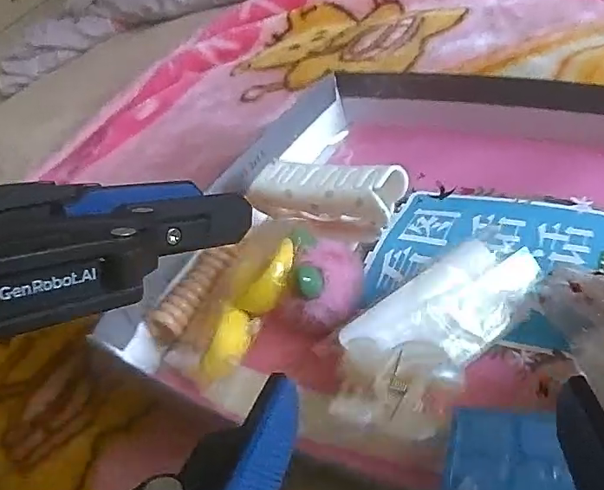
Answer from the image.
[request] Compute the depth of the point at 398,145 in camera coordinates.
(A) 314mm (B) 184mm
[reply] A
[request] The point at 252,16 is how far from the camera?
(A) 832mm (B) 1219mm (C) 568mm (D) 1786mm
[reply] C
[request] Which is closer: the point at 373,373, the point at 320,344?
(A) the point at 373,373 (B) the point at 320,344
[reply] A
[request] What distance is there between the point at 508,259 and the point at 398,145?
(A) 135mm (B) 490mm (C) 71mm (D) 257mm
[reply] A
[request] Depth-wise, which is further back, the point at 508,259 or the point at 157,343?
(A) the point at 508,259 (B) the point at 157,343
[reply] B
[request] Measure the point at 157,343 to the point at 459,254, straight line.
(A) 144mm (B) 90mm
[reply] A
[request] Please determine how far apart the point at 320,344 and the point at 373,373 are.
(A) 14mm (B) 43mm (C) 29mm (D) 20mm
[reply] B
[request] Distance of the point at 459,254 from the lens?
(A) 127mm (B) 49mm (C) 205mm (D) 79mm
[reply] C
